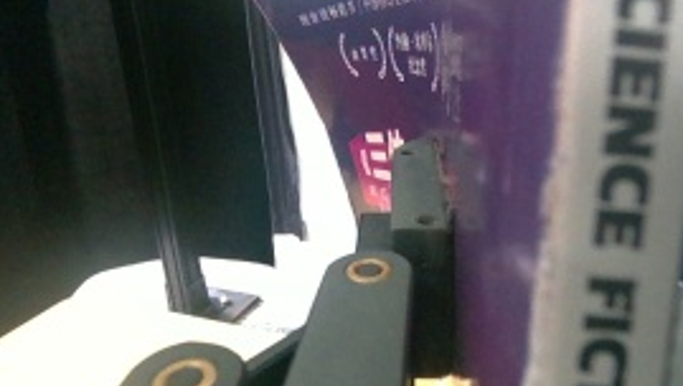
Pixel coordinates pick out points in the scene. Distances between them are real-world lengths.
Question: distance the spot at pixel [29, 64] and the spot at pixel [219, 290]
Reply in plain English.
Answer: Roughly 0.91 m in a straight line.

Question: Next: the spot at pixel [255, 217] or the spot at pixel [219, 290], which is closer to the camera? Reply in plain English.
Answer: The spot at pixel [255, 217] is the nearer one.

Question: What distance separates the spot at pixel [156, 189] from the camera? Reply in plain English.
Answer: Somewhere near 1.67 m.

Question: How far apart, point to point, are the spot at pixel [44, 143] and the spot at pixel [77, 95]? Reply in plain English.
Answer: About 0.15 m.

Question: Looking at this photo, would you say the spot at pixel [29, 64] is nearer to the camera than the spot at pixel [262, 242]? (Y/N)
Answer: Y.

